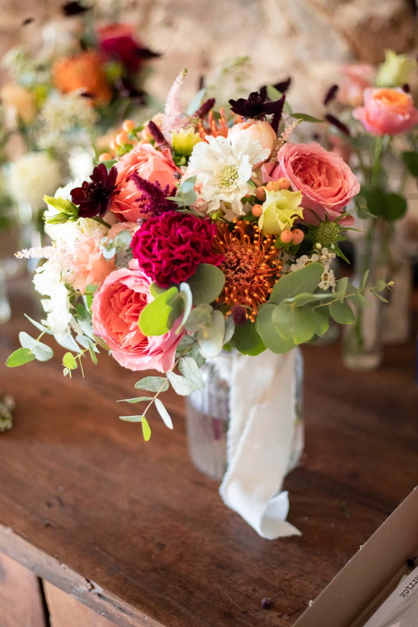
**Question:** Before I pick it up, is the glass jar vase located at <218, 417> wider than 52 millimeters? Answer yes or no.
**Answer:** yes

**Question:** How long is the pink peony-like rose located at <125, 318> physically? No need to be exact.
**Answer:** roughly 76 millimeters

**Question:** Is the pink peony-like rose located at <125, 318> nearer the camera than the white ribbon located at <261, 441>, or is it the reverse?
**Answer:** the pink peony-like rose

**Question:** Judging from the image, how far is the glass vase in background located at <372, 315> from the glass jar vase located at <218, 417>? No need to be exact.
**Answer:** roughly 259 millimeters

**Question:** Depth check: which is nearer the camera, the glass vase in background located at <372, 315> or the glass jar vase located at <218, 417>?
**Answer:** the glass jar vase

